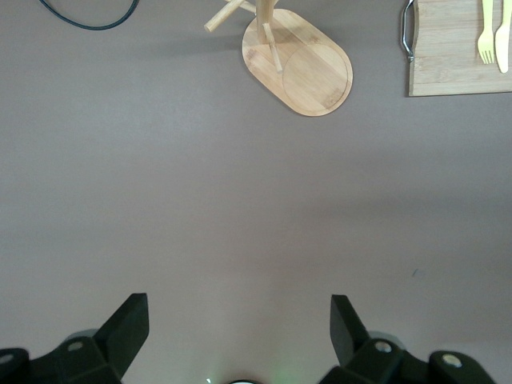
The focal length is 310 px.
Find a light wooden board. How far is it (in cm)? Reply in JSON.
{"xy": [314, 84], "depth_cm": 57.0}
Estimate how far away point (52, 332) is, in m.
0.69
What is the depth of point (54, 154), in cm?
61.1
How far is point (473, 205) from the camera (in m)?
0.62
